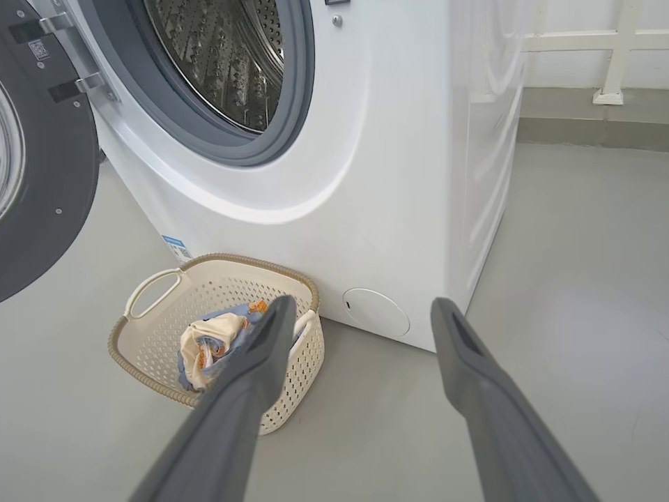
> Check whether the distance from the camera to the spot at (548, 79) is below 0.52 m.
No.
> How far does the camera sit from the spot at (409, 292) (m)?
Depth: 0.427 m.
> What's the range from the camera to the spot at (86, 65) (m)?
Looks like 0.456 m.
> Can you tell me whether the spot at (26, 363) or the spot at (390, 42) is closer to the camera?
Pretty sure it's the spot at (390, 42).
